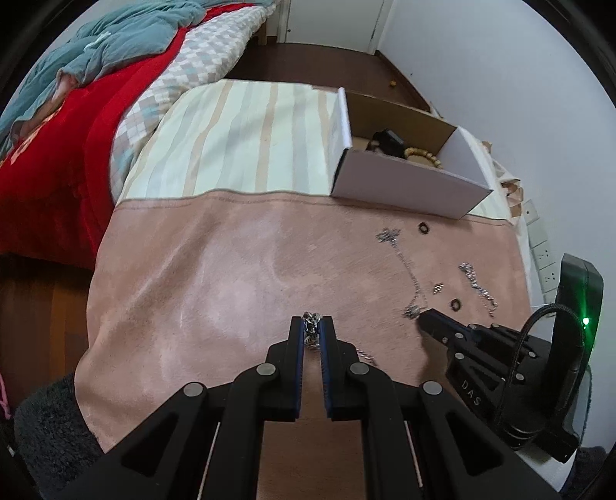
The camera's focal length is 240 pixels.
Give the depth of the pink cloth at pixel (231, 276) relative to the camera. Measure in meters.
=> 0.192 m.
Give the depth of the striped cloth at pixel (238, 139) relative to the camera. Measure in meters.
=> 0.251 m.
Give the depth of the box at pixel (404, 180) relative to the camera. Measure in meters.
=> 0.205 m.
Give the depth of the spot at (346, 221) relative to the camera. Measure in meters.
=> 0.230 m.
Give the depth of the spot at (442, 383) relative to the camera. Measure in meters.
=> 0.182 m.
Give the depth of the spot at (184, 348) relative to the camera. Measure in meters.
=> 0.162 m.
